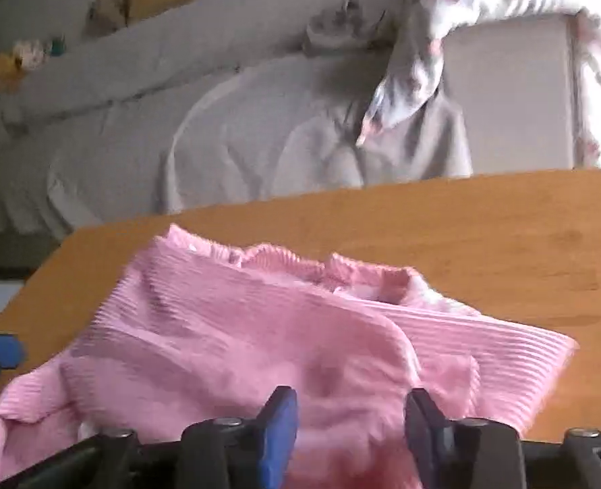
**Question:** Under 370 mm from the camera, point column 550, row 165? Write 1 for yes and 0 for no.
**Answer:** 0

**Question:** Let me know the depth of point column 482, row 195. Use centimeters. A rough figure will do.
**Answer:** Roughly 37 cm.

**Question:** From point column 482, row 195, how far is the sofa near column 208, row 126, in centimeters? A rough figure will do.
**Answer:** That's roughly 84 cm.

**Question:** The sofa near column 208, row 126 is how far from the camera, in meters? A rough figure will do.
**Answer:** About 1.11 m.

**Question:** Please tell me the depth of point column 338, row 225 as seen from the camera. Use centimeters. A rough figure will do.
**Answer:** Close to 40 cm.

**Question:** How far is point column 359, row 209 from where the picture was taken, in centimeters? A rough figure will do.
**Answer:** Approximately 41 cm.

